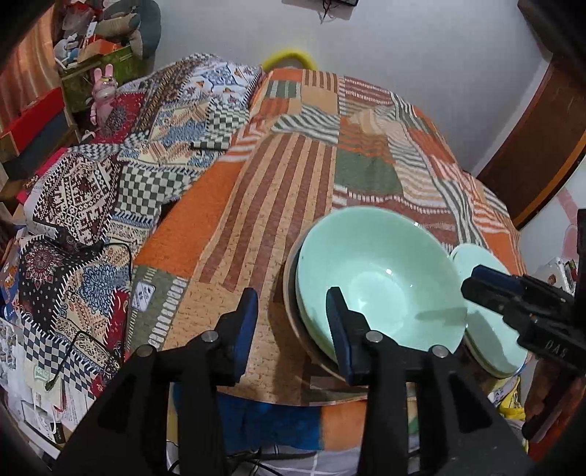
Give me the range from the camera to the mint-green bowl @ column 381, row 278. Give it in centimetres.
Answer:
19.2 cm
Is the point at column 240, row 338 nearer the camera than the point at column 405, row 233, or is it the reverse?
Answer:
the point at column 240, row 338
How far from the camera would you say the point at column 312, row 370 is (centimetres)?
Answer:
15.6 cm
